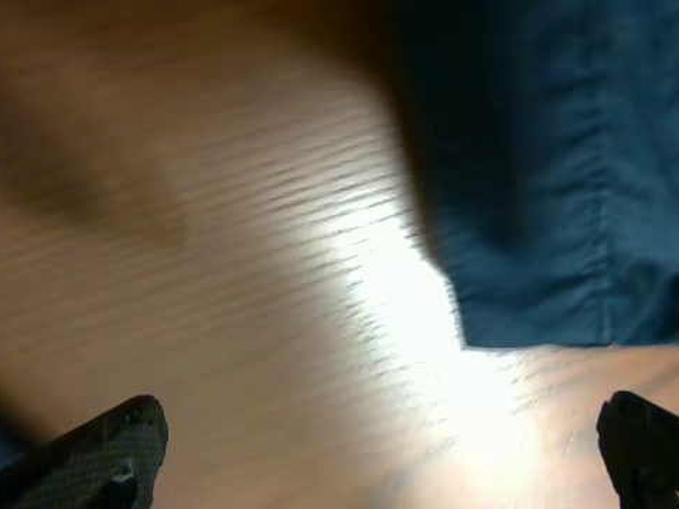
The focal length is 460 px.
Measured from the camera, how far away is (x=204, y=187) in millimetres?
121

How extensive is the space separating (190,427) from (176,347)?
0.034 meters

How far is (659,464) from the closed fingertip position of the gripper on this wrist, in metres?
0.051

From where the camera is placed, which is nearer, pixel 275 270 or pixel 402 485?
pixel 275 270

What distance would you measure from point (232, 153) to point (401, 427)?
4.66 inches

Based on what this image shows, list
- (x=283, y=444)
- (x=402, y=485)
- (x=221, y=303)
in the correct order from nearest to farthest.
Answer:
(x=221, y=303)
(x=283, y=444)
(x=402, y=485)

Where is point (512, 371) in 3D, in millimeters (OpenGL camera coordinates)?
(65, -44, -167)

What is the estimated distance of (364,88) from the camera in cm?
11.4

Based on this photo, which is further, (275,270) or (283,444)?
(283,444)

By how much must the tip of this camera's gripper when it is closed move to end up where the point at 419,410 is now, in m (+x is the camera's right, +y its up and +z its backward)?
(0.022, -0.025, -0.076)

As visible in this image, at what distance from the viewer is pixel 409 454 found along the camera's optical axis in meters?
0.182

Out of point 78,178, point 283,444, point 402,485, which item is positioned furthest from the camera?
point 402,485

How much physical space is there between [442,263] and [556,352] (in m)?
0.065

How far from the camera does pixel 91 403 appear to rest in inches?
5.90

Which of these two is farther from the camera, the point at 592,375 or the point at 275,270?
the point at 592,375

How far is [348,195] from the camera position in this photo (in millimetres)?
127

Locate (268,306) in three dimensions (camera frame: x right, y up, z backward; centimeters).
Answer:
(-2.1, -1.5, -14.0)

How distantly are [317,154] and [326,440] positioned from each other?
10.8cm

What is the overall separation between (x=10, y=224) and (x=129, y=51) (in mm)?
53

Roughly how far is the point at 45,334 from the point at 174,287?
3.8 centimetres

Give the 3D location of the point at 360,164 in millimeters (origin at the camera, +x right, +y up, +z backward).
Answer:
(6, 24, -123)

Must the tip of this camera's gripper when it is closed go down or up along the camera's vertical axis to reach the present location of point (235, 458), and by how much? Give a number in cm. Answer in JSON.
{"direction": "down", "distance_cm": 4.0}

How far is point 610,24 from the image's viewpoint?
10.5 cm

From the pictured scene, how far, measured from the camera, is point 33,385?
0.144m

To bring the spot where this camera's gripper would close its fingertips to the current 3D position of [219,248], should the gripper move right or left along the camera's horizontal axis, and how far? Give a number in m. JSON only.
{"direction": "left", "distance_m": 0.041}

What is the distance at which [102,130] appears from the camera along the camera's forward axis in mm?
112

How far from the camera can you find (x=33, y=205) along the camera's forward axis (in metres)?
0.119
